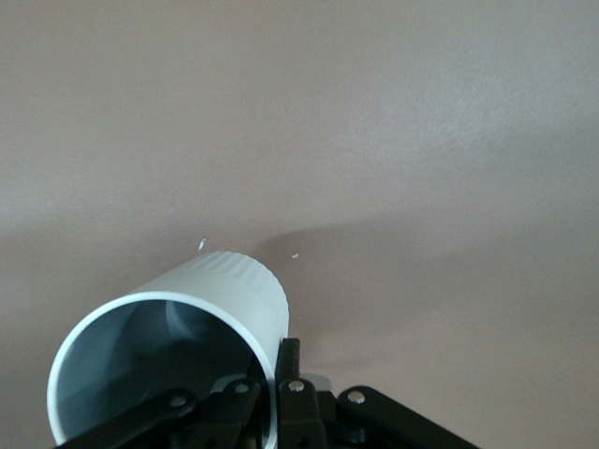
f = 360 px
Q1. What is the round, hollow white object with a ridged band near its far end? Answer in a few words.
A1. A white cup

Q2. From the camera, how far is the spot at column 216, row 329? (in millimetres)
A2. About 220 mm from the camera.

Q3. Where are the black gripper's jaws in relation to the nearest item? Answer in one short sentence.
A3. One jaw is inside the white cup and the other is just outside it, on either side of its wall.

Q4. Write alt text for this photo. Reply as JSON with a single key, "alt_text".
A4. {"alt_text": "A black gripper at the wall of a white cup, whose open end faces the camera, against a plain beige-grey surface."}

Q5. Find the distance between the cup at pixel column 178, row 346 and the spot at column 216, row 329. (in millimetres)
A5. Close to 24 mm.

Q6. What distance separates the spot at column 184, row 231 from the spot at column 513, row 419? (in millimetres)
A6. It's about 288 mm.

